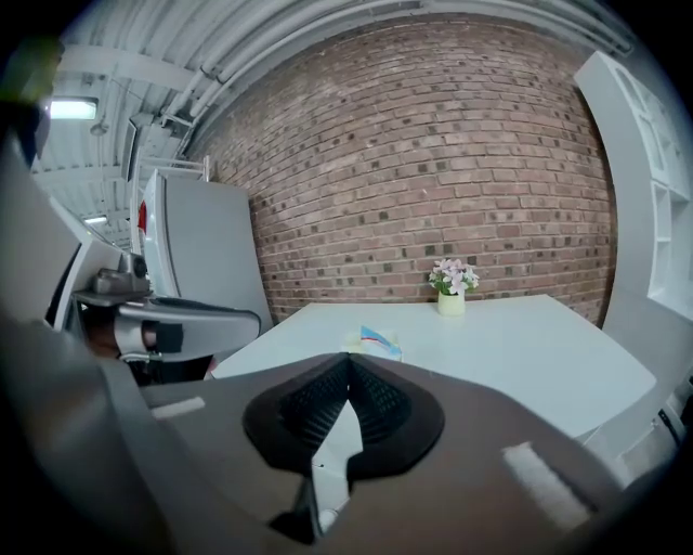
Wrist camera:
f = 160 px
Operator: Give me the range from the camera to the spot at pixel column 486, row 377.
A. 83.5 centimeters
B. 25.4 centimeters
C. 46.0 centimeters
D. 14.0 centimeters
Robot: B. 25.4 centimeters
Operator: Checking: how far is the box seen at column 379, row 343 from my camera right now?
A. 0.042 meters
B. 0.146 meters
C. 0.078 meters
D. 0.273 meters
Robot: D. 0.273 meters
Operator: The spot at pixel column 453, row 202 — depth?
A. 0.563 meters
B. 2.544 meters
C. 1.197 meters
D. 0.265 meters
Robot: A. 0.563 meters
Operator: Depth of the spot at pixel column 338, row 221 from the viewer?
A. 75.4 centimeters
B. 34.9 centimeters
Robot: A. 75.4 centimeters
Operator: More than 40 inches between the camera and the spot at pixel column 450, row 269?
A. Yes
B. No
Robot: B. No
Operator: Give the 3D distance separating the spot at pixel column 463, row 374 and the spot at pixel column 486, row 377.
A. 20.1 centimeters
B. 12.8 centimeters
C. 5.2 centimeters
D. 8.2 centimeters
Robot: C. 5.2 centimeters
